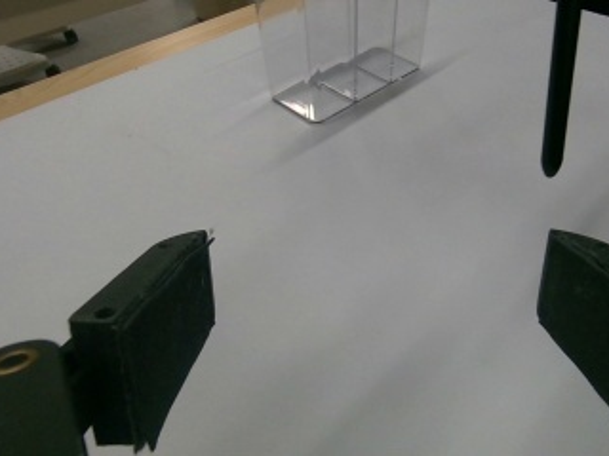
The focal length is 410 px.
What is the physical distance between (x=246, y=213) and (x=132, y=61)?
0.291m

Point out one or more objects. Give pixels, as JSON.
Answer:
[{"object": "brush handle", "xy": [560, 90]}]

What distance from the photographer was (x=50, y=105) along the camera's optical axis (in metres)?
0.361

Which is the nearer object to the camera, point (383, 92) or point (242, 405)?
point (242, 405)

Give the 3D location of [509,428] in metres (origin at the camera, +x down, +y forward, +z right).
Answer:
(0.082, 0.162, 0.084)

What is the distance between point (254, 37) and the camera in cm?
42.1

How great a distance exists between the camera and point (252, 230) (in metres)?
0.248

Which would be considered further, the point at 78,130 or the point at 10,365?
the point at 78,130

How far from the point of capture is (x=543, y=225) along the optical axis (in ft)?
0.754

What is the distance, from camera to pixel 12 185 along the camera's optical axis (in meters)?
0.295

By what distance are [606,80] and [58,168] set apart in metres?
0.432

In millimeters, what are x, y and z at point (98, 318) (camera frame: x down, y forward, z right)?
(14, 66, -32)

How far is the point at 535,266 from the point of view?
212 mm

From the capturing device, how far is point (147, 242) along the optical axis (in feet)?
0.818

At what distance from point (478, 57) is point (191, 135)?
0.261 meters

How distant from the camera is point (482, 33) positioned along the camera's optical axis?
394 millimetres

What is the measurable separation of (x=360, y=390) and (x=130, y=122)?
273mm

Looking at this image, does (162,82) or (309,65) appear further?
(162,82)
